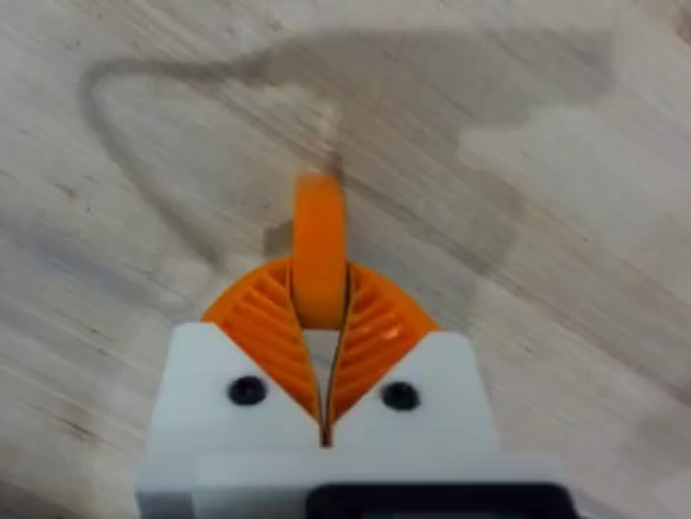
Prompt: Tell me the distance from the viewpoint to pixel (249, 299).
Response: About 0.175m.

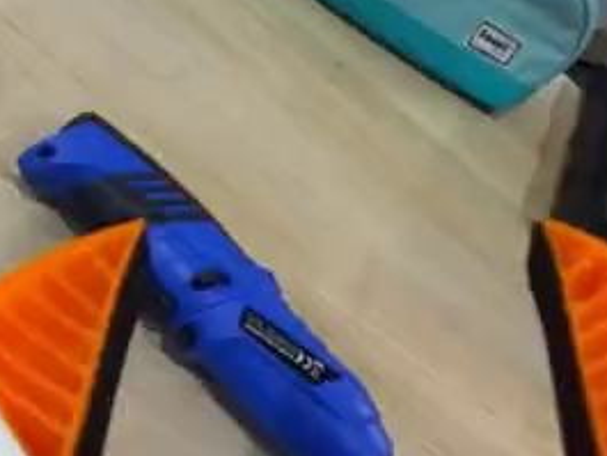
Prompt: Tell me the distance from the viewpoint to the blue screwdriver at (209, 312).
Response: About 0.343m.

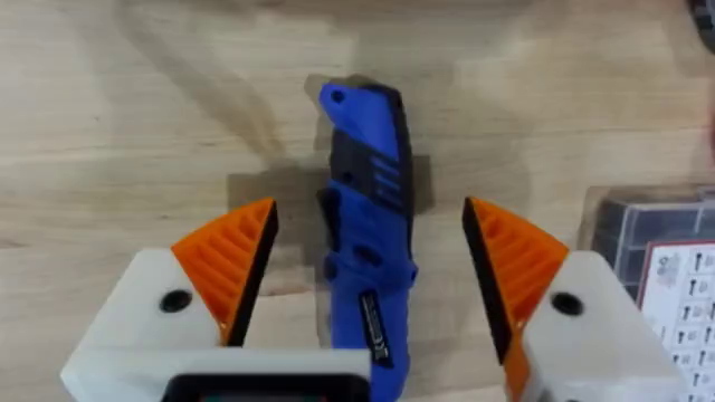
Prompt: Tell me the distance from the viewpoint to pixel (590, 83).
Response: About 0.261m.

